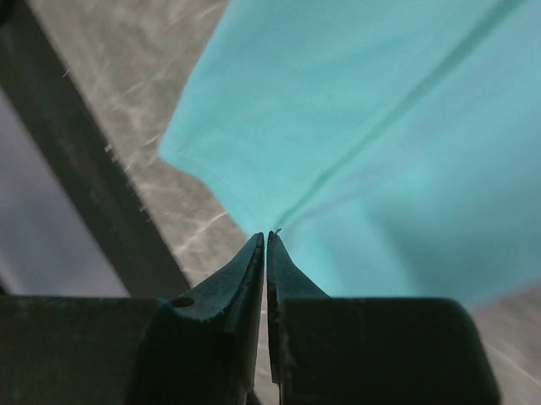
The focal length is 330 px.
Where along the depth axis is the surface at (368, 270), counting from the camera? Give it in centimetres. 21.8 cm.
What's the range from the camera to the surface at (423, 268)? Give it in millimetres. 198 mm.
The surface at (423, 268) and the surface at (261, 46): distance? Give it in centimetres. 16.3 cm.
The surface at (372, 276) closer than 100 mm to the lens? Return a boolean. False
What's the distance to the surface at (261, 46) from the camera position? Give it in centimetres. 19.4 cm.
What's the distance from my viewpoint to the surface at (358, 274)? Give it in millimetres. 223 mm.
